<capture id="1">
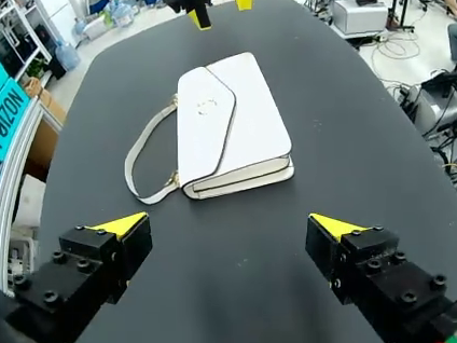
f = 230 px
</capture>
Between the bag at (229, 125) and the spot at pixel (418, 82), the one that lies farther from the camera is the spot at pixel (418, 82).
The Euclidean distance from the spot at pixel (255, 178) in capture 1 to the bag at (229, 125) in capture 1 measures 0.069 m.
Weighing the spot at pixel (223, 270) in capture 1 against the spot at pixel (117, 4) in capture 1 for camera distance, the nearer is the spot at pixel (223, 270) in capture 1.
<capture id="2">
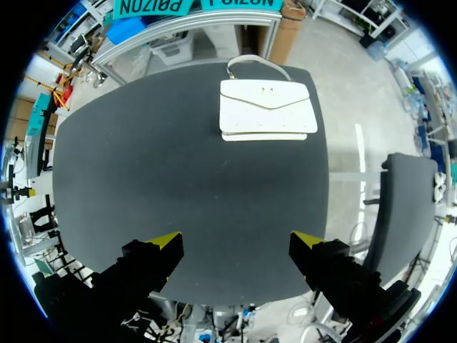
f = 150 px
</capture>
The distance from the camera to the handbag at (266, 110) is 0.268 m.
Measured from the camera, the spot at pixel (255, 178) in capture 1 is 0.263 m away.
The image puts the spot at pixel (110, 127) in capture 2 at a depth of 0.325 m.
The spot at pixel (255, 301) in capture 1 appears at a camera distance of 0.219 m.
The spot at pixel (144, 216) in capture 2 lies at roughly 0.329 m from the camera.
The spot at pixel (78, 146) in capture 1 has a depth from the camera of 0.407 m.
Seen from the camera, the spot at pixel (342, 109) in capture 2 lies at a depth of 1.082 m.
